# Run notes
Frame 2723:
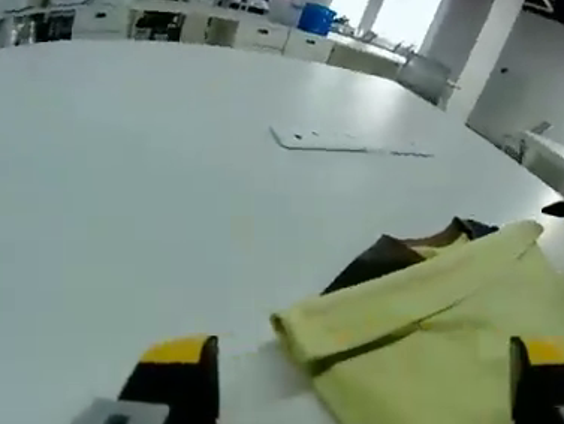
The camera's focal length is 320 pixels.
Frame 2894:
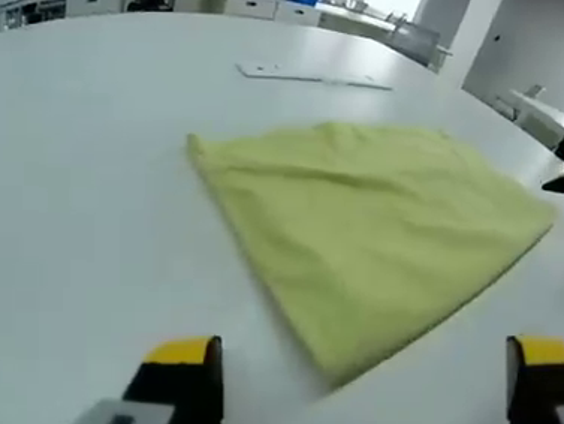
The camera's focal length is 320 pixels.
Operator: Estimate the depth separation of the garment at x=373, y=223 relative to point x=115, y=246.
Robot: approx. 5.1 centimeters
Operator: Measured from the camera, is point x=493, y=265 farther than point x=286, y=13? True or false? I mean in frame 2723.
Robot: false
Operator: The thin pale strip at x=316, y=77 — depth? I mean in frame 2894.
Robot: approx. 47.7 centimeters
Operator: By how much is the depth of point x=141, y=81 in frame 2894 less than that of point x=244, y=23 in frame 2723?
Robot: 159.8 centimeters
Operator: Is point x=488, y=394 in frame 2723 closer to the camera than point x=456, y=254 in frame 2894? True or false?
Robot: true
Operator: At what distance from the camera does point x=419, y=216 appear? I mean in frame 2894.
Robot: approx. 23.5 centimeters
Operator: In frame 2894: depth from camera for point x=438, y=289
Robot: approx. 17.7 centimeters
